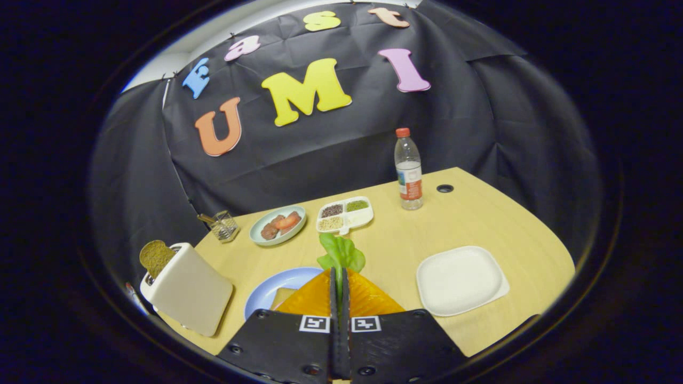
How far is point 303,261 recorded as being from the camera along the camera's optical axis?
35.7 cm

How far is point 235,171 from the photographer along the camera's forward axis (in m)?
0.73

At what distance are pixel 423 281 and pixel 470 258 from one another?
0.10 meters

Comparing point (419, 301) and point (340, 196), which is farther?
point (340, 196)

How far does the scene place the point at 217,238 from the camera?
499 millimetres

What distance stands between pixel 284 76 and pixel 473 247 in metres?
0.96

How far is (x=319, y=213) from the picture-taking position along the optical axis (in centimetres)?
53.4

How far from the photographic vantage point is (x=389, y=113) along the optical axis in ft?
2.12

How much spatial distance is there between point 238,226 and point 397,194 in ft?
2.04

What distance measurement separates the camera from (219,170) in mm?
710

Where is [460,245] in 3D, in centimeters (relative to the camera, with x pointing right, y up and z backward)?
(22.5, -11.1, -27.2)

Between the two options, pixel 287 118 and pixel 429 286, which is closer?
pixel 429 286

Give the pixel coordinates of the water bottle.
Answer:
(408, 169)

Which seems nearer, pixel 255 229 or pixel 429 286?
pixel 429 286

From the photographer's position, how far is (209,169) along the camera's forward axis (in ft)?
2.29

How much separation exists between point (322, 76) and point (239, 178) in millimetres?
689

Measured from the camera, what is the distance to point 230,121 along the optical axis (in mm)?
627

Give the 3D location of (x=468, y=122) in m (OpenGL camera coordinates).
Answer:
(0.611, 0.422, -0.618)
